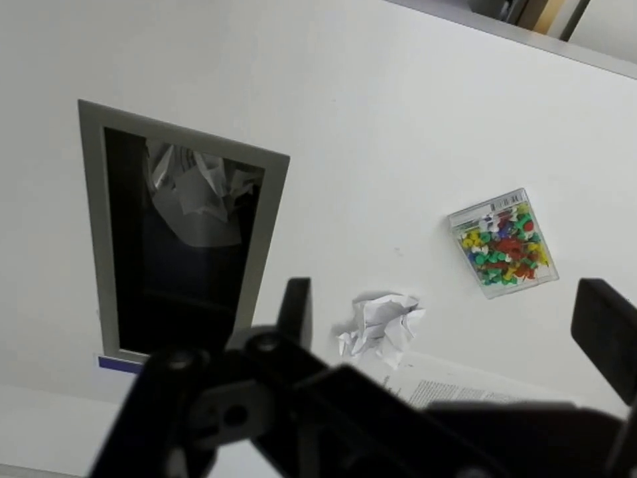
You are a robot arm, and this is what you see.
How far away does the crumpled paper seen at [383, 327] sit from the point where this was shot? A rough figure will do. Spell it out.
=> fifty-one centimetres
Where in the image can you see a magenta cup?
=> magenta cup not visible
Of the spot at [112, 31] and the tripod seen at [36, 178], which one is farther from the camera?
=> not in the image
